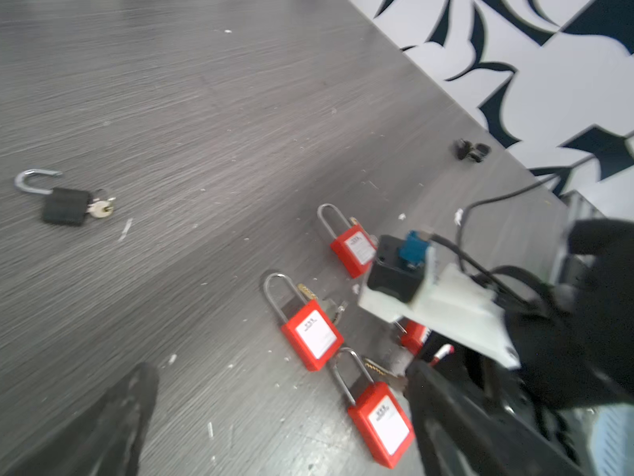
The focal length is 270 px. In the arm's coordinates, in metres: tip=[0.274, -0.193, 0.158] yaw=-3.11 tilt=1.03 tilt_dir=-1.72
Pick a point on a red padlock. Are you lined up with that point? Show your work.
Red padlock: pixel (309, 331)
Spot straight below the gripper: (223, 391)
Error right in the image ≈ 0.070 m
Error up in the image ≈ 0.043 m
Image right, in the arm's axes = (cos(yaw), sin(yaw)) = (cos(-3.11), sin(-3.11)) = (-1.000, -0.032)
Image up, in the arm's axes = (-sin(yaw), cos(yaw)) = (0.032, -1.000)
Move = error right * image right + error up * image up = 0.070 * (-1.000, -0.032) + 0.043 * (0.032, -1.000) = (-0.069, -0.045) m
Goal = tip + move = (0.274, -0.193) + (-0.069, -0.045) = (0.205, -0.238) m
Distance to move = sqrt((-0.069)^2 + (-0.045)^2) = 0.082 m
Lined up (within 0.02 m)? 0.082 >= 0.02, so no
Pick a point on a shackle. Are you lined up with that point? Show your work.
Shackle: pixel (343, 349)
Spot straight below the gripper: (223, 391)
Error right in the image ≈ 0.113 m
Error up in the image ≈ 0.032 m
Image right, in the arm's axes = (cos(yaw), sin(yaw)) = (cos(-3.11), sin(-3.11)) = (-1.000, -0.032)
Image up, in the arm's axes = (-sin(yaw), cos(yaw)) = (0.032, -1.000)
Move = error right * image right + error up * image up = 0.113 * (-1.000, -0.032) + 0.032 * (0.032, -1.000) = (-0.112, -0.036) m
Goal = tip + move = (0.274, -0.193) + (-0.112, -0.036) = (0.162, -0.229) m
Distance to move = sqrt((-0.112)^2 + (-0.036)^2) = 0.118 m
Lined up (within 0.02 m)? 0.118 >= 0.02, so no
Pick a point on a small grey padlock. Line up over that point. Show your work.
Small grey padlock: pixel (68, 204)
Spot straight below the gripper: (223, 391)
Error right in the image ≈ -0.148 m
Error up in the image ≈ 0.131 m
Image right, in the arm's axes = (cos(yaw), sin(yaw)) = (cos(-3.11), sin(-3.11)) = (-1.000, -0.032)
Image up, in the arm's axes = (-sin(yaw), cos(yaw)) = (0.032, -1.000)
Move = error right * image right + error up * image up = -0.148 * (-1.000, -0.032) + 0.131 * (0.032, -1.000) = (0.152, -0.126) m
Goal = tip + move = (0.274, -0.193) + (0.152, -0.126) = (0.426, -0.319) m
Distance to move = sqrt(0.152^2 + (-0.126)^2) = 0.197 m
Already lined up (within 0.02 m)? 0.197 >= 0.02, so no
